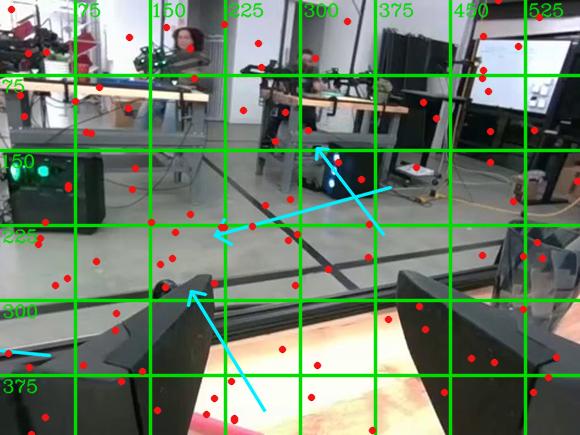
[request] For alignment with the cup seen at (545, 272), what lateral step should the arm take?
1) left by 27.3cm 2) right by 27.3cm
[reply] 2) right by 27.3cm
